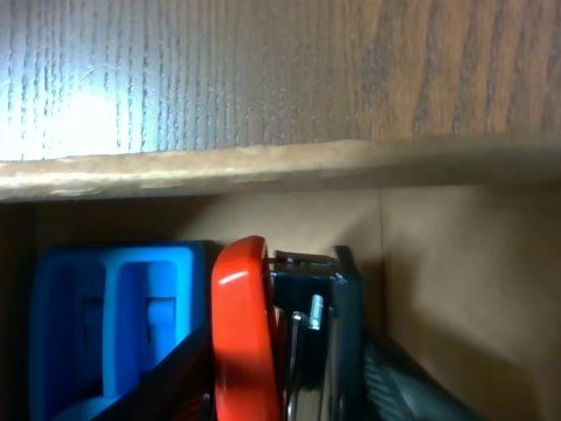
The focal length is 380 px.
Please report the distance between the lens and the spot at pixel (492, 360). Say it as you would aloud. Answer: fifteen centimetres
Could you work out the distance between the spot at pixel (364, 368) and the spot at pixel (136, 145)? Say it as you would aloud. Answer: eleven centimetres
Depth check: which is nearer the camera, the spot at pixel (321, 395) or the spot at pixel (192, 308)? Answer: the spot at pixel (321, 395)
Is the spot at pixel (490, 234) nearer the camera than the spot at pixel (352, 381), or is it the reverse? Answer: the spot at pixel (352, 381)
